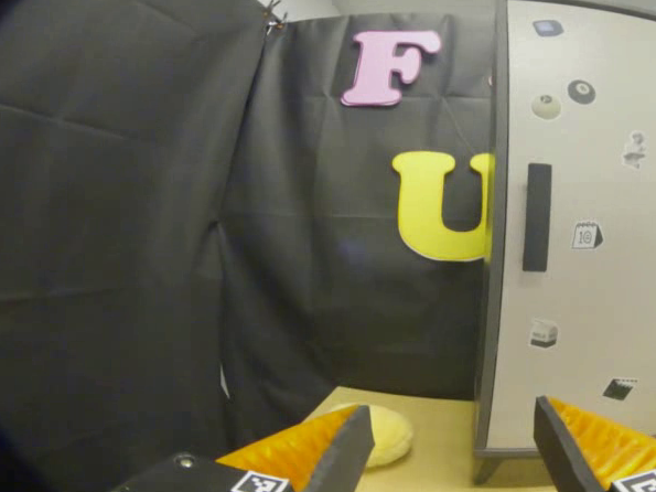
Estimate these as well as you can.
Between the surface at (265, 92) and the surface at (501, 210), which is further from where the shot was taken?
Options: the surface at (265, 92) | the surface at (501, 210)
the surface at (265, 92)

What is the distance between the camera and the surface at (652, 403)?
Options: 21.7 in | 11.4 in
11.4 in

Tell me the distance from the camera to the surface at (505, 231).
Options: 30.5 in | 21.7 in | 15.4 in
15.4 in

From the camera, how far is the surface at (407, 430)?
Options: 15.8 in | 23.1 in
23.1 in

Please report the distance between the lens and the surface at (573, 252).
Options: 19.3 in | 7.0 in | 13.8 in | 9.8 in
13.8 in

